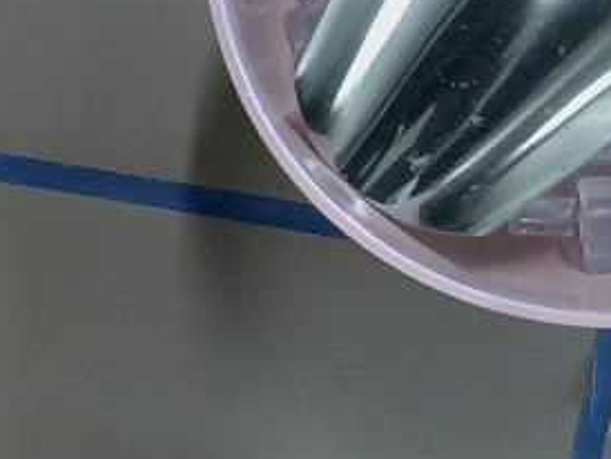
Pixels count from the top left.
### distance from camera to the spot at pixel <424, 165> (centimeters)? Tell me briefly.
In this image, the depth of the spot at pixel <424, 165> is roughly 29.9 cm.

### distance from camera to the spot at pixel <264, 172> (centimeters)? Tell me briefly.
In this image, the depth of the spot at pixel <264, 172> is roughly 35.9 cm.

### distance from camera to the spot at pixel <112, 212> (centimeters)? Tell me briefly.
In this image, the depth of the spot at pixel <112, 212> is roughly 35.7 cm.

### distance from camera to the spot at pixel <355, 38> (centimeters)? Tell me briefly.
In this image, the depth of the spot at pixel <355, 38> is roughly 28.9 cm.

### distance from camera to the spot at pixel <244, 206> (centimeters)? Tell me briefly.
In this image, the depth of the spot at pixel <244, 206> is roughly 35.8 cm.

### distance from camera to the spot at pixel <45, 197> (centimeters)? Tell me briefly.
In this image, the depth of the spot at pixel <45, 197> is roughly 35.7 cm.

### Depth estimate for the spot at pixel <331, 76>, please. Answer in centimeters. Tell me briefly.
The z-distance from the camera to the spot at pixel <331, 76> is 29.2 cm.

